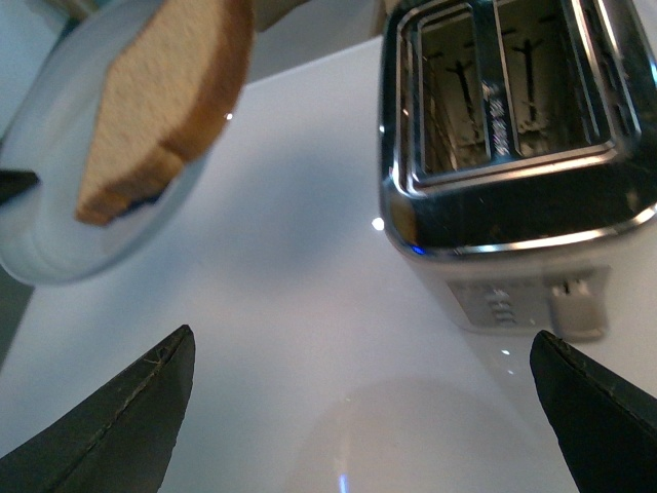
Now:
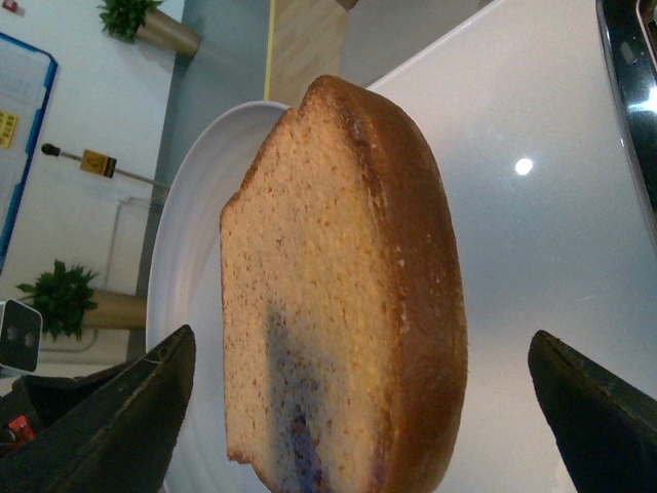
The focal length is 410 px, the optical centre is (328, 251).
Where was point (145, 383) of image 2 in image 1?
on the gripper
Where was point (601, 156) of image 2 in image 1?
hidden
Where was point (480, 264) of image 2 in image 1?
[309, 223]
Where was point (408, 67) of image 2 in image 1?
[291, 73]
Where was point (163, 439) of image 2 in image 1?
on the gripper
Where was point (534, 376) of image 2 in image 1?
on the gripper
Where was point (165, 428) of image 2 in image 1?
on the gripper
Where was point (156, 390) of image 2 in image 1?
on the gripper
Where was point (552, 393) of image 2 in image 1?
on the gripper
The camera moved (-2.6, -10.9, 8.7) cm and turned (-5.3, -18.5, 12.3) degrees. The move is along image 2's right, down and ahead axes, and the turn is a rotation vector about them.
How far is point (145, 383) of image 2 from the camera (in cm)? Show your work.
In image 1: it moves with the camera, so can't triangulate
Depth by eye ≈ 7.8 cm
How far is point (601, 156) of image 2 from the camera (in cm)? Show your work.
In image 1: hidden, so can't triangulate
Depth by eye ≈ 35.4 cm
